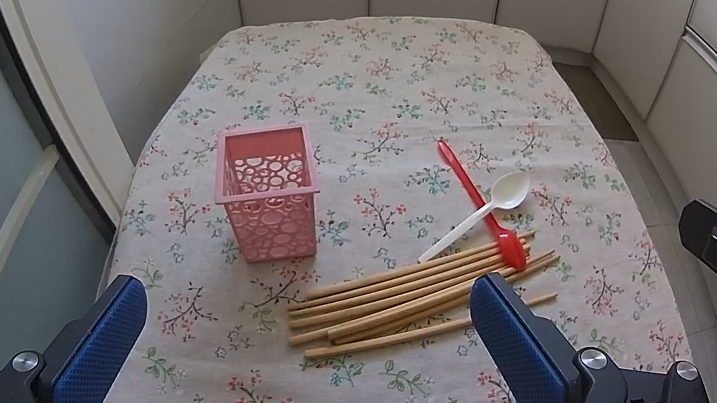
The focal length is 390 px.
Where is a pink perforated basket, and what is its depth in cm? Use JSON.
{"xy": [267, 213], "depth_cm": 30.3}
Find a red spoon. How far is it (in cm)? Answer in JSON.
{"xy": [509, 245], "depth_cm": 33.2}
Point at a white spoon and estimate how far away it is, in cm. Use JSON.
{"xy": [509, 190], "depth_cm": 39.0}
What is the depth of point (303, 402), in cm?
26.5
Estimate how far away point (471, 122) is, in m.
0.48
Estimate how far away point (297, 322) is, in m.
0.31
